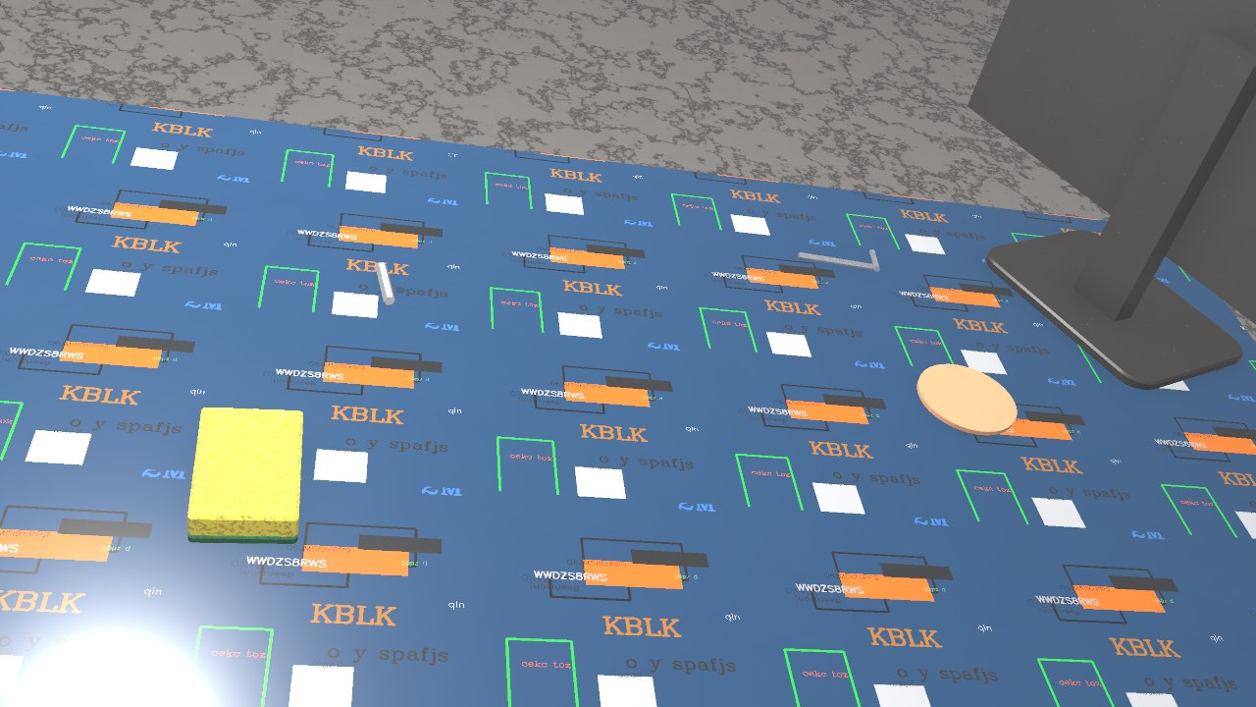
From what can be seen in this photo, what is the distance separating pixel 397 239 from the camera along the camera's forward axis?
3.652 feet

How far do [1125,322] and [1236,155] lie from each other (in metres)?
0.19

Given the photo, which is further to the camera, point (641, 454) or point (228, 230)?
point (228, 230)

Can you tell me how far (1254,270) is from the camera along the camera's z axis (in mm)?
1122

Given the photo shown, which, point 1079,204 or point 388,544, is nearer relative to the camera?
point 388,544

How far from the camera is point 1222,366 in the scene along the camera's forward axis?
121.3 cm

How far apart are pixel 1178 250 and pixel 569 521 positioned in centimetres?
65.4

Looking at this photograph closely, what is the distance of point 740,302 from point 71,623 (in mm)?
613

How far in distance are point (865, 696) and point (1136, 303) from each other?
1.919ft

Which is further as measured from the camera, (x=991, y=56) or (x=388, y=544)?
(x=991, y=56)

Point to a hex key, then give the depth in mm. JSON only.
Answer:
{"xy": [843, 261], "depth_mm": 1222}

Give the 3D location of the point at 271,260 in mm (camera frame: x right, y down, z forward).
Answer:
(-293, -76, 1054)

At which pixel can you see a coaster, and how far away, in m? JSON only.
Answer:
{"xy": [967, 400], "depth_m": 1.091}

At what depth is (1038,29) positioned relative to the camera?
1269 millimetres

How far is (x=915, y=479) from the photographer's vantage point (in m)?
1.00

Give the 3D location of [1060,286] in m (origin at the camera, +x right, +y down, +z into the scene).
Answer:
(0.423, -0.066, 1.257)

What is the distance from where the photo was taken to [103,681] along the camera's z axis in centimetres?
72.5

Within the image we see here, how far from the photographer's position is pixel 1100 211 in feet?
10.92

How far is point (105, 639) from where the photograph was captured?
0.75 metres
